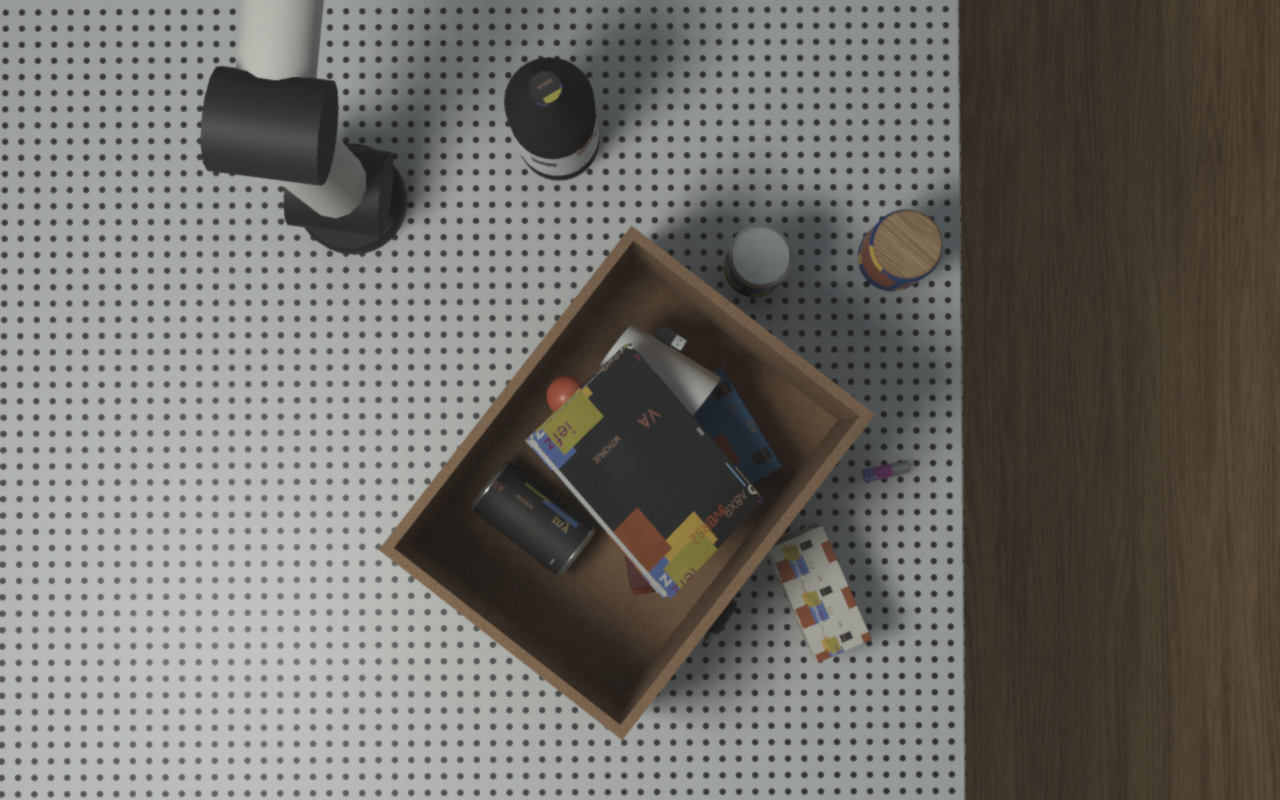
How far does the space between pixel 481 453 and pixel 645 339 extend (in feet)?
0.73

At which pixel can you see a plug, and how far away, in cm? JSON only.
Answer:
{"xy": [720, 621], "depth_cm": 211.1}

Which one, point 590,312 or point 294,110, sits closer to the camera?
point 294,110

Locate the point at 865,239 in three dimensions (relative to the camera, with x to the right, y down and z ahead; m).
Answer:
(0.238, -0.169, 2.071)

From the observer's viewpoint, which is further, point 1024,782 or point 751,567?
point 1024,782

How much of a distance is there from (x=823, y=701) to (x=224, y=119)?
927 millimetres

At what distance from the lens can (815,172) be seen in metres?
2.14

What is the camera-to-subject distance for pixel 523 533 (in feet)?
6.77

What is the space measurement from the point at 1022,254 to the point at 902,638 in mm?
834

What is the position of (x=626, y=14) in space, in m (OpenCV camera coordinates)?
(-0.015, -0.420, 2.144)

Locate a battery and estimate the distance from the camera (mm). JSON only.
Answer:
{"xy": [886, 471], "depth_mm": 2116}

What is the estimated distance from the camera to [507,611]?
209.2cm

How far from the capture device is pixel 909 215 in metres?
2.00

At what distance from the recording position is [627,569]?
211.5cm

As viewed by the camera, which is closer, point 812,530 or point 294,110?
point 294,110

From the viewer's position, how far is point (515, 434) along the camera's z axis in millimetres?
2128

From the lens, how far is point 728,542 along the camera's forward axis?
2.12m

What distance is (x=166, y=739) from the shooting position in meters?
2.12

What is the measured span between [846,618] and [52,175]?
98.0cm
